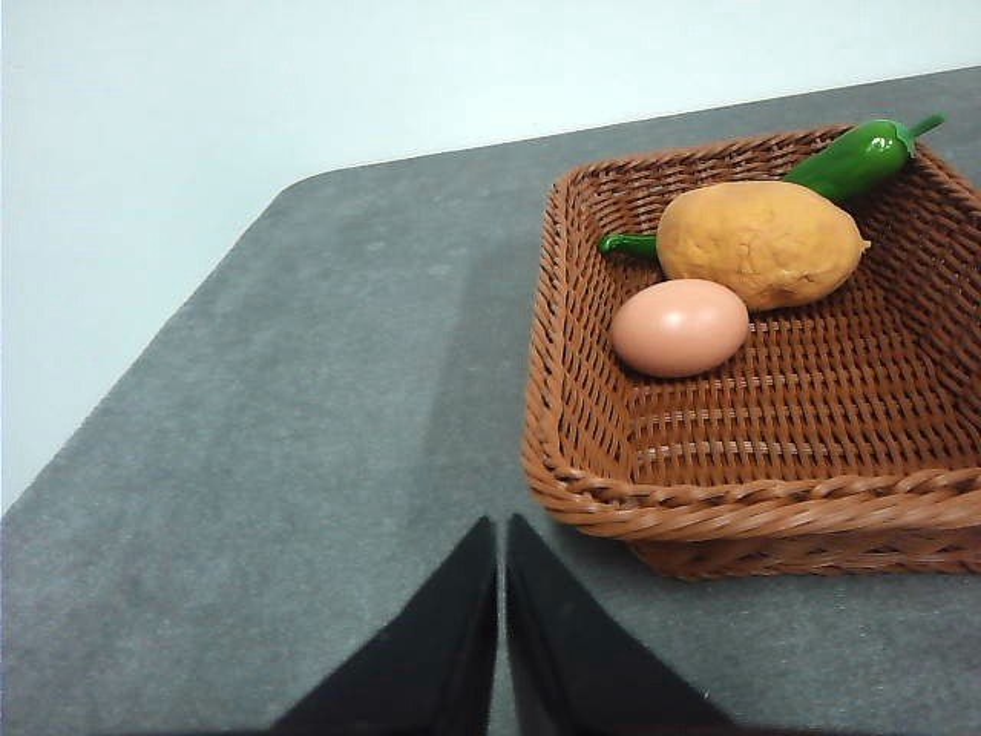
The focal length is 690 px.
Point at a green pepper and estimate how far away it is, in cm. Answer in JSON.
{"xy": [851, 158], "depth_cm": 35.3}
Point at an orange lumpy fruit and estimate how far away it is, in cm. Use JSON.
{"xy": [762, 244], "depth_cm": 31.4}
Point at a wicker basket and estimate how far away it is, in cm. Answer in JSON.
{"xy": [721, 491], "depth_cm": 19.1}
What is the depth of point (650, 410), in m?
0.302
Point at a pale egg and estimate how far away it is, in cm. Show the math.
Pixel: (678, 325)
Opposite edges: (610, 328), (748, 328)
Apparent size = 748 − 610 = 138 px
Real size ≈ 5.9 cm
Depth = focal length × real size ÷ apparent size = 690 × 5.9 ÷ 138 = 29.5 cm
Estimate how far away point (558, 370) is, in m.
0.252
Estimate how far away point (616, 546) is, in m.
0.259
